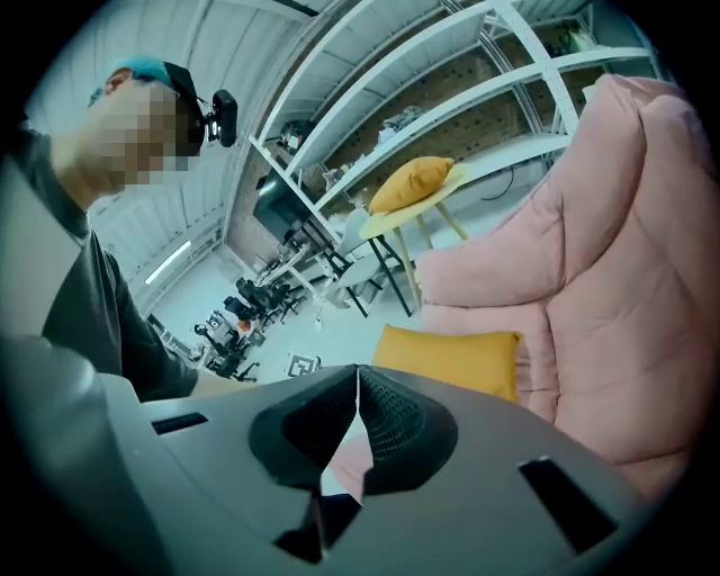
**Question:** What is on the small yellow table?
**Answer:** A yellow-orange pillow.

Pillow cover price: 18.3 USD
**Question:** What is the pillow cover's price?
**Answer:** 18.3 USD

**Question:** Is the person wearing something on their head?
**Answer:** Yes, they are.

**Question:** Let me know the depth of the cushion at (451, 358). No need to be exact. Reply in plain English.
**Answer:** It's 33 cm away.

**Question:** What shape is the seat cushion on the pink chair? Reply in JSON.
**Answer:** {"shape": "rectangular"}

